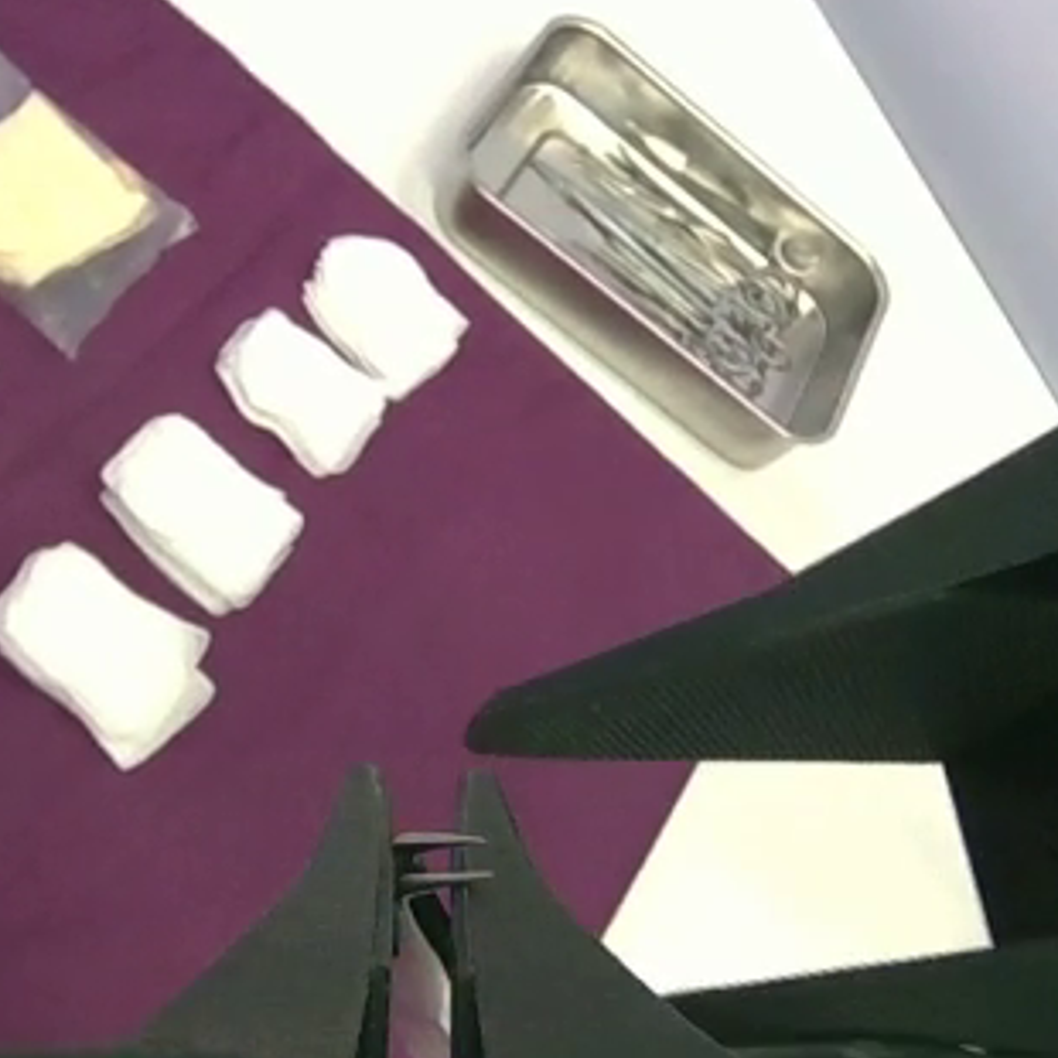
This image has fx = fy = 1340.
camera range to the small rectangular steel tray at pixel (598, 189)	72 cm.
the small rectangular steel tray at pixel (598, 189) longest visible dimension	25 cm.
